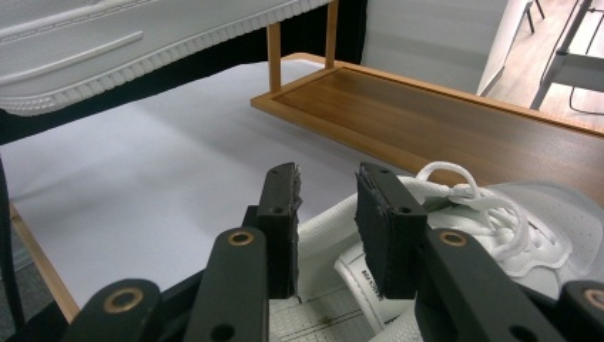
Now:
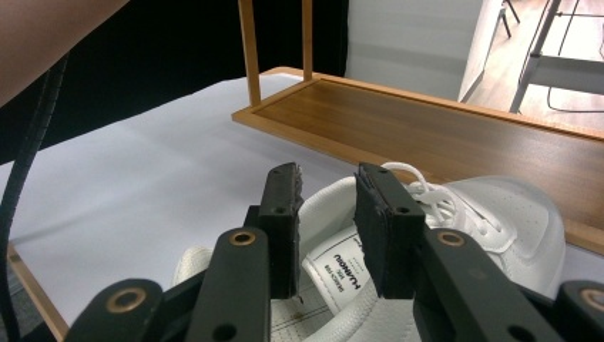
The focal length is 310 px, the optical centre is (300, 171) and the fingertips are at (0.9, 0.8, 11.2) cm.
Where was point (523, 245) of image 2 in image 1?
[578, 260]
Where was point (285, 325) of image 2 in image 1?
[313, 330]
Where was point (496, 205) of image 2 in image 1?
[546, 214]
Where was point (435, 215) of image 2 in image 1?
[484, 223]
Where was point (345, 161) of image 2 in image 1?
[369, 155]
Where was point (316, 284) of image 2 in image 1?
[353, 290]
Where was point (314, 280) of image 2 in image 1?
[349, 285]
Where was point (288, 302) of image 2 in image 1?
[315, 306]
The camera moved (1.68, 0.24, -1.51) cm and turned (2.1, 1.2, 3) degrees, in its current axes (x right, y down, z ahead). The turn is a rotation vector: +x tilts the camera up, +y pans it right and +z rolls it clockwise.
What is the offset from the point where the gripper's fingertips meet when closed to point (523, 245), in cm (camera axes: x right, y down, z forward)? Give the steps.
In image 1: (578, 260)
Lens distortion: small
Corrected for the turn = (578, 260) rotated by (-2.1, -1.2, -3) degrees = (574, 256)
Disparity in x = 574 - 523 = 51 px
Pixels from centre = 574 - 300 = 274 px
Depth = (focal length × move right - pixels from centre × move ahead) / disparity = (310 × 1.68 - 274 × (-1.51)) / 51 = (520.8 - (-413.74)) / 51 = 934.54 / 51 = 18.3 cm
Right of the camera = (x - centre x) × depth / focal length = (523 - 300) × 18.3 / 310 = 13.2 cm
Down from the camera = (y - centre y) × depth / focal length = (245 - 171) × 18.3 / 310 = 4.4 cm
From the fingertips = (right, down, depth) - fingertips = (13.2, 4.4, 18.3) - (0.9, 0.8, 11.2) = (12.3, 3.6, 7.1) cm
Between the fingers? no
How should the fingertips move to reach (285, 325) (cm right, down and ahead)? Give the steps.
In image 1: (313, 330)
Lens distortion: small
Corrected for the turn = (313, 330) rotated by (-2.1, -1.2, -3) degrees = (315, 344)
Disparity in x = 315 - 285 = 30 px
Pixels from centre = 315 - 300 = 15 px
Depth = (focal length × move right - pixels from centre × move ahead) / disparity = (310 × 1.68 - 15 × (-1.51)) / 30 = (520.8 - (-22.65)) / 30 = 543.45 / 30 = 18.1 cm
Right of the camera = (x - centre x) × depth / focal length = (285 - 300) × 18.1 / 310 = -0.9 cm
Down from the camera = (y - centre y) × depth / focal length = (325 - 171) × 18.1 / 310 = 9.0 cm
From the fingertips = (right, down, depth) - fingertips = (-0.9, 9.0, 18.1) - (0.9, 0.8, 11.2) = (-1.8, 8.2, 6.9) cm
Between the fingers? no
